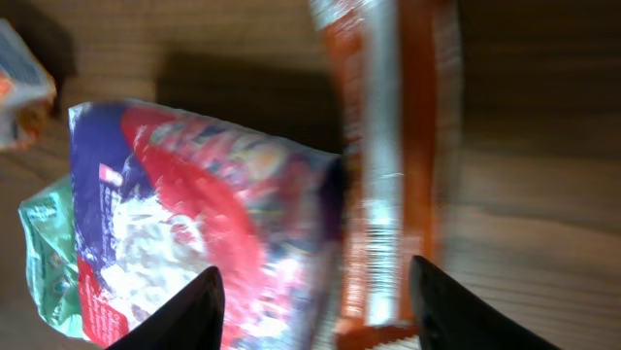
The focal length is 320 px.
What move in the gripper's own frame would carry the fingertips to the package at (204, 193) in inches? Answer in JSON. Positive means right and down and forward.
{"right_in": -1.4, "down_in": -0.8, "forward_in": 1.0}
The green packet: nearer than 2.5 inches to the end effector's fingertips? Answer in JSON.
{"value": false}
